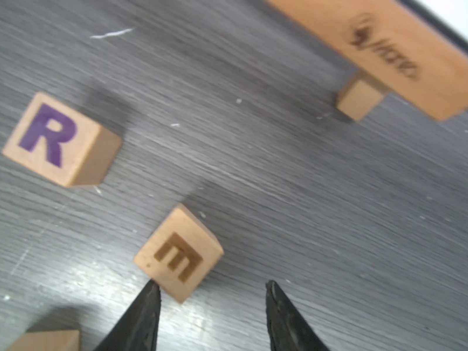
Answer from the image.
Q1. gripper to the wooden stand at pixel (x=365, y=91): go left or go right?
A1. right

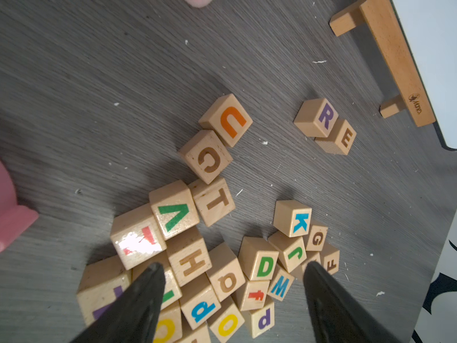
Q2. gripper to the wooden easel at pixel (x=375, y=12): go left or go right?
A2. right

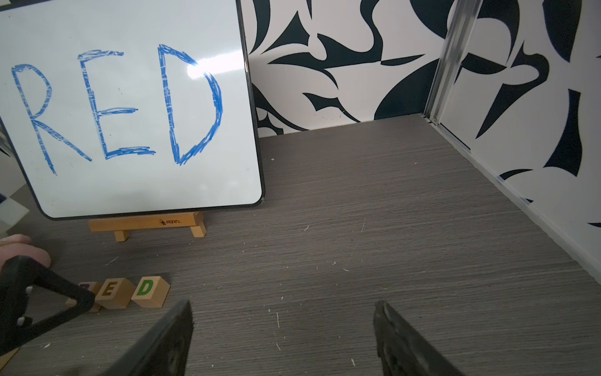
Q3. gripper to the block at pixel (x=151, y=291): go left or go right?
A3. left

